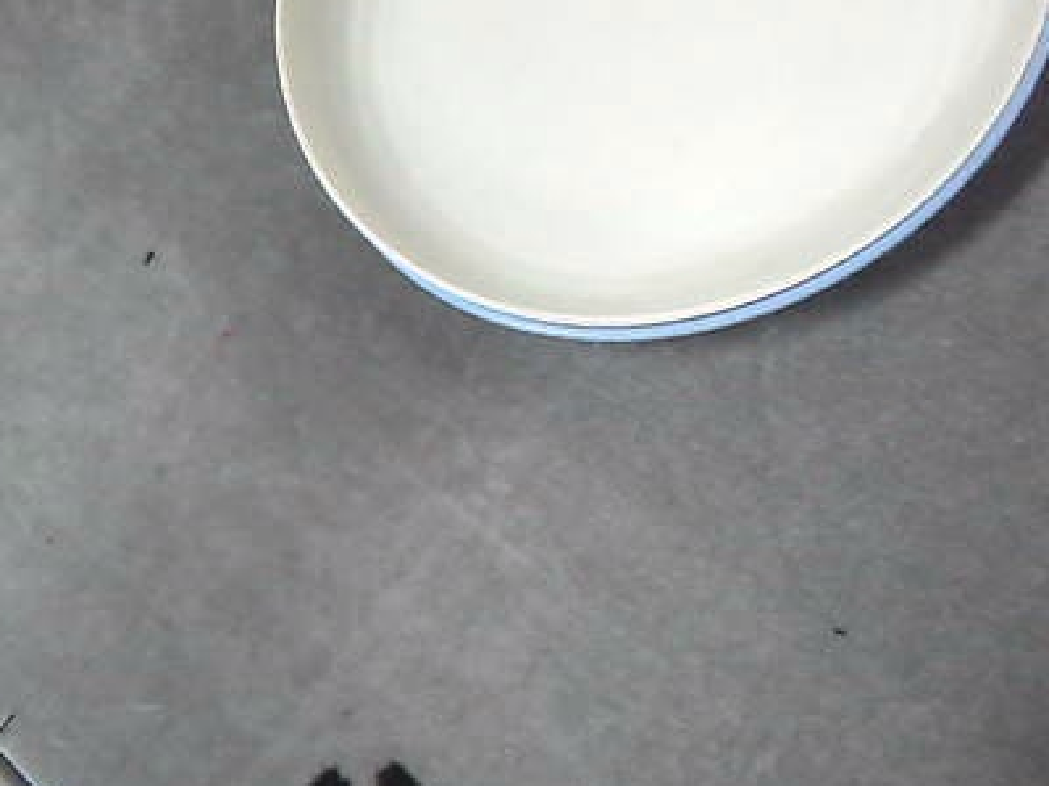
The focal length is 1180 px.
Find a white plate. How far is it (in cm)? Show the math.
Position in the image: (608, 116)
Opposite edges: (293, 116), (1013, 116)
Apparent size = 1013 - 293 = 720 px
True size ≈ 18.7 cm
Depth = focal length × true size / apparent size = 1180 × 18.7 / 720 = 30.6 cm
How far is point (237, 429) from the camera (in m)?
0.37
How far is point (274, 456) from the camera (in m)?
0.36
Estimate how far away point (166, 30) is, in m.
0.41
